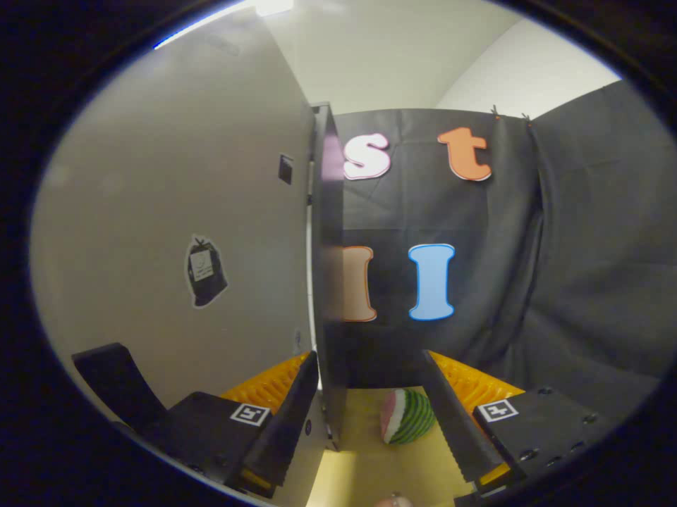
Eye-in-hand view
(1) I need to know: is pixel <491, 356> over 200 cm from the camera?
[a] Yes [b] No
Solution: b
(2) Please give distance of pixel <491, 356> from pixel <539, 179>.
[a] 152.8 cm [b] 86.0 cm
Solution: b
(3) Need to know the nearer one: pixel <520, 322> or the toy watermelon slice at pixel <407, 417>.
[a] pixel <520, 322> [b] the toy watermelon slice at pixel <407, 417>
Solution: b
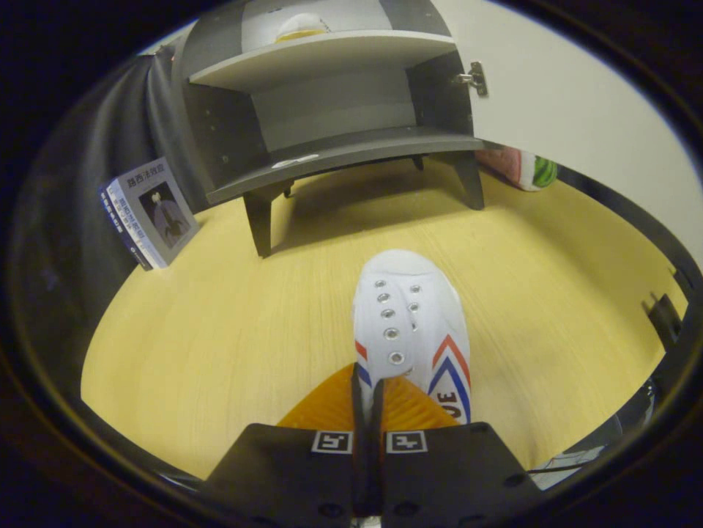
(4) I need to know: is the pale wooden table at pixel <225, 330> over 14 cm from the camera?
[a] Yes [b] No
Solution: b
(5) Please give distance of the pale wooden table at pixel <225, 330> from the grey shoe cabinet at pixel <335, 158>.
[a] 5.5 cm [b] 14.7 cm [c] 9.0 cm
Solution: c
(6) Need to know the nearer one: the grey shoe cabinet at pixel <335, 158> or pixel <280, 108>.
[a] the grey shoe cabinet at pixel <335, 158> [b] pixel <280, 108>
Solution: a
